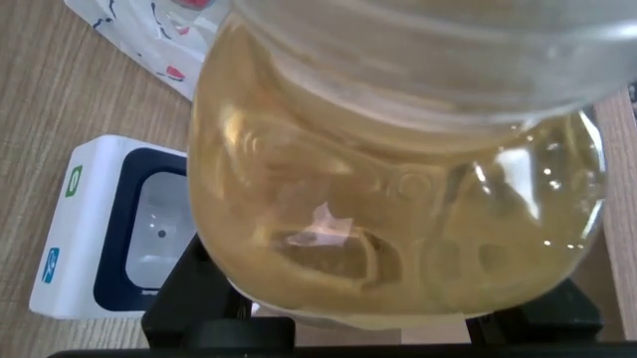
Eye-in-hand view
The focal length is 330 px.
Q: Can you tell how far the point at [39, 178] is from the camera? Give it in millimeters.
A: 218 millimeters or so.
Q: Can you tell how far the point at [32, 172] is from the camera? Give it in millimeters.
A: 215 millimeters or so.
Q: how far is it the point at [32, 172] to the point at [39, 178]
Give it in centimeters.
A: That's roughly 0.5 centimeters.
